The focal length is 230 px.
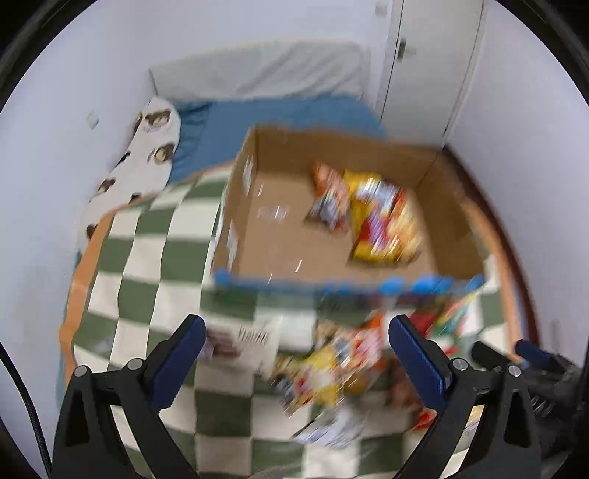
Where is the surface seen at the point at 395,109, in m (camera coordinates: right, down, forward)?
(0.936, -1.208, 1.608)

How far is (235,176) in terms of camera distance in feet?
0.92

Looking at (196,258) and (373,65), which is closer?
(196,258)

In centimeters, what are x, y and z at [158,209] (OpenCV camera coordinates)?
(-23.6, -6.0, 34.6)

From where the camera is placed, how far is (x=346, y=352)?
0.24m

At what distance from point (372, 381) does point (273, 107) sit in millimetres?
1467

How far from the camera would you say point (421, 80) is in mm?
1340

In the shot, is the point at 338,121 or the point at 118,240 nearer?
the point at 118,240

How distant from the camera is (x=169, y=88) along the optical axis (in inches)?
42.88

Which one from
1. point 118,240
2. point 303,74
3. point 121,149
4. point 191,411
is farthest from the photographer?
point 303,74

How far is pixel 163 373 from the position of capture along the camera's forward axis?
0.204 ft

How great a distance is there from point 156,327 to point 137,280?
3.21 inches

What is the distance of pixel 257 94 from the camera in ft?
4.21

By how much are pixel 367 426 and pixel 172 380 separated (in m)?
0.28

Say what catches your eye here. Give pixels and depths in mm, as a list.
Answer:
- checkered desk (155, 258): 300 mm

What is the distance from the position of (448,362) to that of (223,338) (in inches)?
9.90

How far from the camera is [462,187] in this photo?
1685 mm

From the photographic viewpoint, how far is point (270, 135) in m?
0.32
